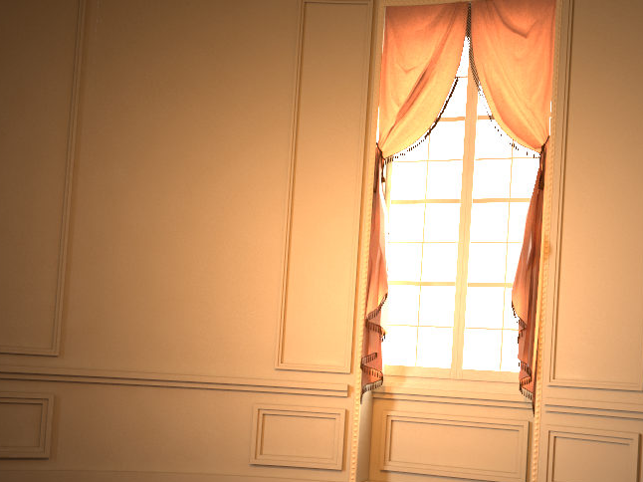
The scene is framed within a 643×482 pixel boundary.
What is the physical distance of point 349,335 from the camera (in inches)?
255

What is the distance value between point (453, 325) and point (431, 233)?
72cm

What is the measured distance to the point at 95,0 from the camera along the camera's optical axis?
673 centimetres

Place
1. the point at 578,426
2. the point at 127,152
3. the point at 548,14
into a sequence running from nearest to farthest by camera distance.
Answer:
1. the point at 578,426
2. the point at 548,14
3. the point at 127,152

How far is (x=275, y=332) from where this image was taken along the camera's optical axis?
659 cm

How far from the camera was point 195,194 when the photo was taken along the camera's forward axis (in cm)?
672

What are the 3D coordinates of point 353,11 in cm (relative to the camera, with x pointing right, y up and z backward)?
(25, 171, -687)

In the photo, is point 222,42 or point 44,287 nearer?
point 44,287

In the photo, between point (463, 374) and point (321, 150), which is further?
point (321, 150)

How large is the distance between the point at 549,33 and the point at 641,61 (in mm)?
779

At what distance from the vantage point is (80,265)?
6.47 metres

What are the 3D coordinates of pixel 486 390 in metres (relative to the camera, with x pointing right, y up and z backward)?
(1.18, -1.07, -6.22)

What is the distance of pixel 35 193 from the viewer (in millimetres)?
6416

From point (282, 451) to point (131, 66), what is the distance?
302 cm

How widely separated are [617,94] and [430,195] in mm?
1575

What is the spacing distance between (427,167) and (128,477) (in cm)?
315

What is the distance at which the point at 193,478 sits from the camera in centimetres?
640

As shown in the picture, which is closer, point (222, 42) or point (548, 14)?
point (548, 14)

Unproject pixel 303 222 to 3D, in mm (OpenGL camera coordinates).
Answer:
(-133, 133, -6688)

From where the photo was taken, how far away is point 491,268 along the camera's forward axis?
6378 millimetres

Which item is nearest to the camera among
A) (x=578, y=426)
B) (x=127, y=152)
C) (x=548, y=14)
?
(x=578, y=426)

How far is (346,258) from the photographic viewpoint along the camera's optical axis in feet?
21.6

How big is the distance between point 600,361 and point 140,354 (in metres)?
3.26
